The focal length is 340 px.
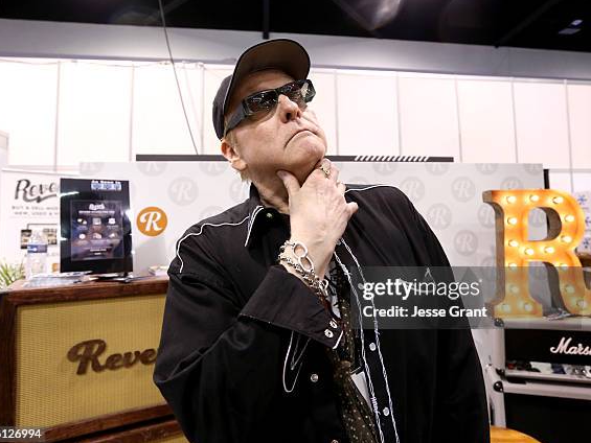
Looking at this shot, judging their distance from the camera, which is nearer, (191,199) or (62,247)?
(62,247)

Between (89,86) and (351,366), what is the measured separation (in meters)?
4.29

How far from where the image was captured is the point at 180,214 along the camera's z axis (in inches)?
93.0

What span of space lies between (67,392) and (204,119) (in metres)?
3.20

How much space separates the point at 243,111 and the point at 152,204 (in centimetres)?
163

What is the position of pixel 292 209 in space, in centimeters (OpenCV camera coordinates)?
(-1, -3, 84)

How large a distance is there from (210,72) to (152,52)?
0.85m

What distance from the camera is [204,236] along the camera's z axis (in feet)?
3.07

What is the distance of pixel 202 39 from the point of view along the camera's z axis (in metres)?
4.21

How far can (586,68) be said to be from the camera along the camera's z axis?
4.52 meters

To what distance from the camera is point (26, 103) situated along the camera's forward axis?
3.72 metres

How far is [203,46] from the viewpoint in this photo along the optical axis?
421 cm

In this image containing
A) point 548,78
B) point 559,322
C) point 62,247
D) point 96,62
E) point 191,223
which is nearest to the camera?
point 62,247

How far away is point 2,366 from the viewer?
4.09 ft

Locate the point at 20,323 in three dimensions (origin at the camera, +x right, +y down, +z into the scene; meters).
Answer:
(-1.06, 0.39, 1.28)

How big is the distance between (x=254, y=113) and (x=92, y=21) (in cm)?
450

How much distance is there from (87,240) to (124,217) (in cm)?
20

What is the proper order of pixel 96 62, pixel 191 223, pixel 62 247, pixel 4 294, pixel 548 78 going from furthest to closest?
pixel 548 78 > pixel 96 62 > pixel 191 223 > pixel 62 247 > pixel 4 294

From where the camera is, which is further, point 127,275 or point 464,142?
point 464,142

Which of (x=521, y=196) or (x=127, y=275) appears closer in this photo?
(x=127, y=275)

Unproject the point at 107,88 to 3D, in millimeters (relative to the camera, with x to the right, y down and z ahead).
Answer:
(-2156, -1526, 3830)

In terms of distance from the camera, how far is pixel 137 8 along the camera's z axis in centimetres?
404

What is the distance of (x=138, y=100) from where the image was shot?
3.85m
